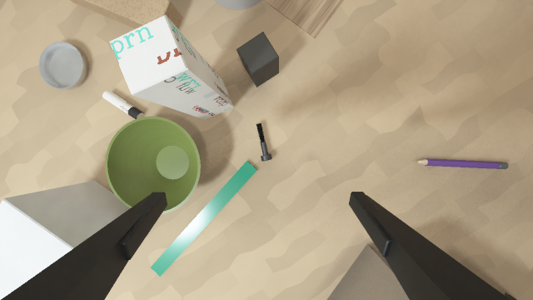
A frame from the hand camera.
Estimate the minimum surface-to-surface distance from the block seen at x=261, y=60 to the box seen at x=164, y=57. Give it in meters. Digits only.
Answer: 0.027
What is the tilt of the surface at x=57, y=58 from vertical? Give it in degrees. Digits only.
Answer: 89
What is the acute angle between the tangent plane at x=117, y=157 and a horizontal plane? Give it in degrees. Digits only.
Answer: 63
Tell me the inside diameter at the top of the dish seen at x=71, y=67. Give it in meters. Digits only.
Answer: 0.048
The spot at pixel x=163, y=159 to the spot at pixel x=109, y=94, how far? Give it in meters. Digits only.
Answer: 0.088
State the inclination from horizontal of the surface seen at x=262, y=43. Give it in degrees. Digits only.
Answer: 0
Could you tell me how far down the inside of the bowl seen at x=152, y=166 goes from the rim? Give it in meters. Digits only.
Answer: 0.036
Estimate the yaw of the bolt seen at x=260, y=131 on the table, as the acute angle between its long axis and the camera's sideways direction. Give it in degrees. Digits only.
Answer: 77
